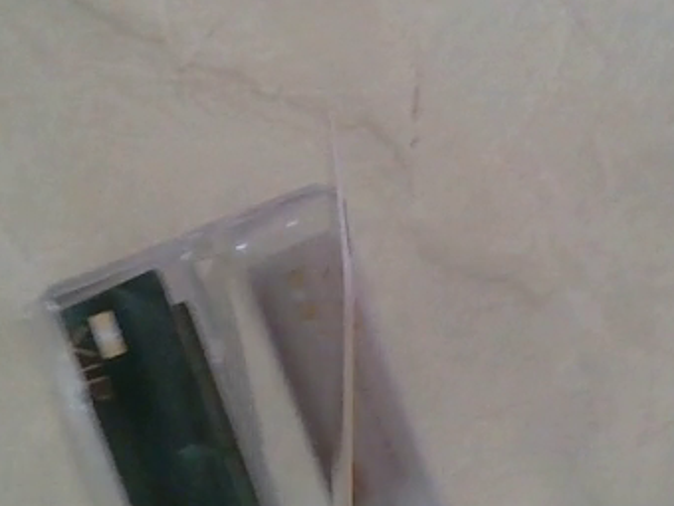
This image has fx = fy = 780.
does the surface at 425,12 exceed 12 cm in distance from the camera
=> Yep.
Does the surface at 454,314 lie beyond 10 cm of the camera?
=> Yep.
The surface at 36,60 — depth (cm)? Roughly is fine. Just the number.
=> 22
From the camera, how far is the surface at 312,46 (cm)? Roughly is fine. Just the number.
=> 23
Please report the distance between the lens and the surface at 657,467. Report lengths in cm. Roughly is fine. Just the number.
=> 23
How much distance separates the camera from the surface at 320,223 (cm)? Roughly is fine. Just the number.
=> 23
